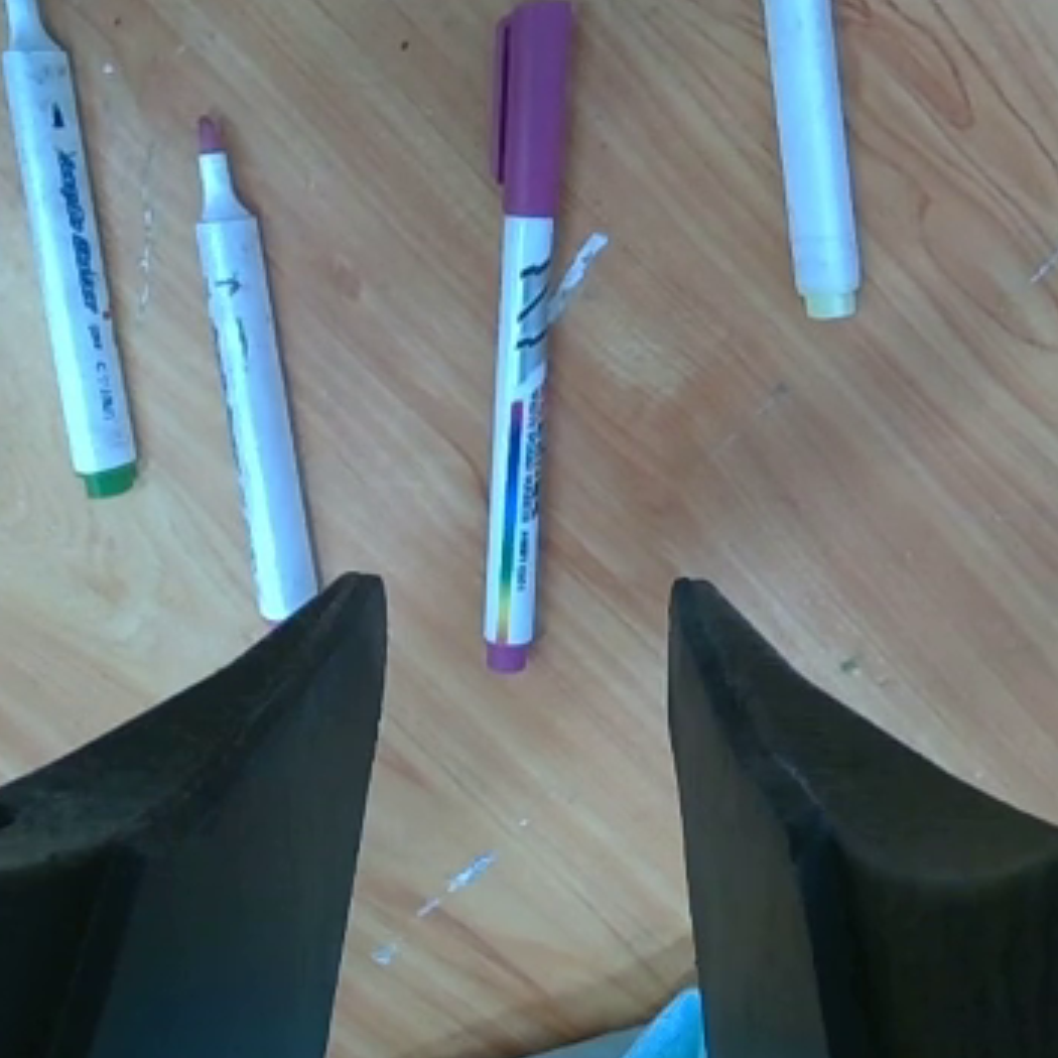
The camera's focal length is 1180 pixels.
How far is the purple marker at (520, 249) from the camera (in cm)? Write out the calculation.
Physical size ≈ 13.9 cm
Endpoints: (493, 668), (536, 5)
Size in pixels = √((536 − 493)² + (668 − 5)²) = 664 px
Distance = focal length × physical size / size in pixels = 1180 × 13.9 / 664 = 24.7 cm
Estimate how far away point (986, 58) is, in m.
0.239
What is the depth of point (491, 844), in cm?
28.3
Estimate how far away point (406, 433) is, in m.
0.259
